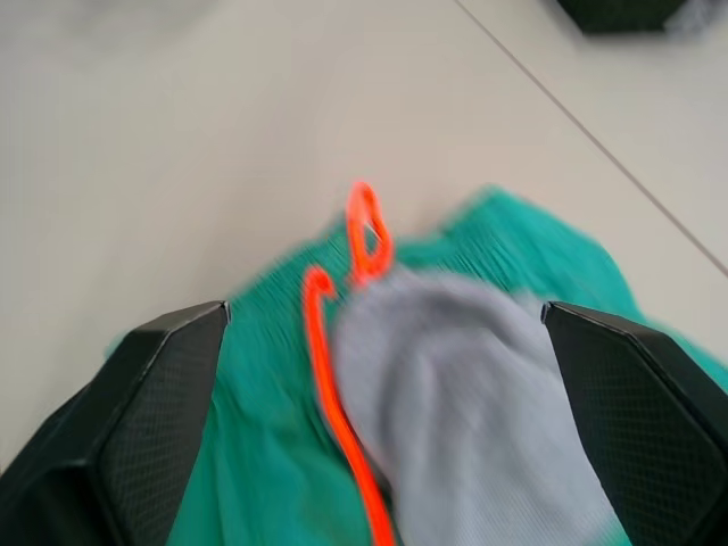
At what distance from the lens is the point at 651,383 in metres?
0.07

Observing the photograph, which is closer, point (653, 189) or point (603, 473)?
point (603, 473)

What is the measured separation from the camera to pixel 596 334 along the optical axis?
0.267 ft

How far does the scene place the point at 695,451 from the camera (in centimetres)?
5.8

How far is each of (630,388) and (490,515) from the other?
8.7 cm

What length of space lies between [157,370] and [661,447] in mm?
75

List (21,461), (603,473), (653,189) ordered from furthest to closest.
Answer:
1. (653,189)
2. (603,473)
3. (21,461)

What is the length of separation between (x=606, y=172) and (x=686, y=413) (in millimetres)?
301

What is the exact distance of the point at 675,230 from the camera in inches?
11.38

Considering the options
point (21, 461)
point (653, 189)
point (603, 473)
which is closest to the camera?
point (21, 461)

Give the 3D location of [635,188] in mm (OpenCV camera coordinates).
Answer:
(190, -57, 310)

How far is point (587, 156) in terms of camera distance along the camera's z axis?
324mm

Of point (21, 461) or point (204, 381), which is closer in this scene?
point (21, 461)

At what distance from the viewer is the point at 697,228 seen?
29.3 centimetres

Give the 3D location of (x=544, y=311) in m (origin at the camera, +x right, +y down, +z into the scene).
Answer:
(0.043, 0.010, 0.106)

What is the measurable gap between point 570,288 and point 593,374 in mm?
131

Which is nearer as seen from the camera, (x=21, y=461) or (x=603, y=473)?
(x=21, y=461)

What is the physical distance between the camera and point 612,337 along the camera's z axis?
76mm

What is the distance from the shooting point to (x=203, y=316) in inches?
3.54

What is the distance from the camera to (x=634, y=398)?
2.75 inches

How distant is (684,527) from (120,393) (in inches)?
3.12

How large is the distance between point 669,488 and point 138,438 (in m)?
0.07

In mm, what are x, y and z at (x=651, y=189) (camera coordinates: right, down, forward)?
(202, -56, 312)
